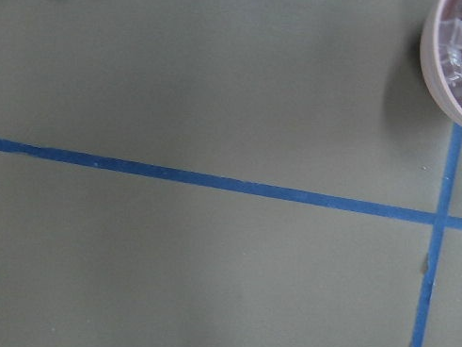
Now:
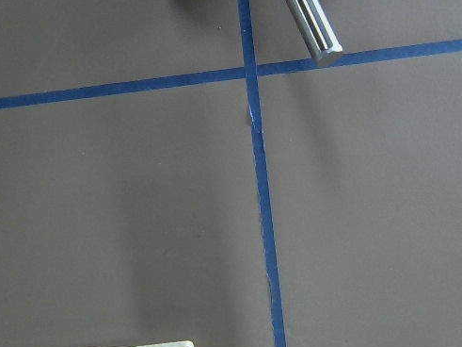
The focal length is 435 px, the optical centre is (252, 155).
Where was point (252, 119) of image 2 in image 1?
[428, 268]
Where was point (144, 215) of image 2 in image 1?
[289, 335]
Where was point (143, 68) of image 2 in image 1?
[334, 184]
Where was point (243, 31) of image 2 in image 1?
[444, 178]
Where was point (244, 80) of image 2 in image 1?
[431, 226]
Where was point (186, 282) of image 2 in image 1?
out of view
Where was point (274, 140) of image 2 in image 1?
[442, 294]
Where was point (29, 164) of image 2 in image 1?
[181, 248]
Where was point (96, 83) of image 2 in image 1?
[280, 184]
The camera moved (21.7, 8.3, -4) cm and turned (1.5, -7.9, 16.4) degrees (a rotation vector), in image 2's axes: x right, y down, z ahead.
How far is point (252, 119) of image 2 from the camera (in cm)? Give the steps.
In image 1: (428, 268)
Lens distortion: small
Corrected for the turn = (428, 268) rotated by (-1.5, 7.9, -16.4) degrees = (532, 221)
Disparity in x = 532 - 252 = 280 px
Pixels from centre = 532 - 252 = 280 px
Depth = (focal length * move right - pixels from centre * move ahead) / disparity = (435 * 21.7 - 280 * (-4)) / 280 = (9439.5 - (-1120)) / 280 = 10559.5 / 280 = 37.7 cm
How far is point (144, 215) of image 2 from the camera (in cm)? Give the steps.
In image 1: (289, 335)
Lens distortion: small
Corrected for the turn = (289, 335) rotated by (-1.5, 7.9, -16.4) degrees = (404, 327)
Disparity in x = 404 - 144 = 260 px
Pixels from centre = 404 - 252 = 152 px
Depth = (focal length * move right - pixels from centre * move ahead) / disparity = (435 * 21.7 - 152 * (-4)) / 260 = (9439.5 - (-608)) / 260 = 10047.5 / 260 = 38.6 cm
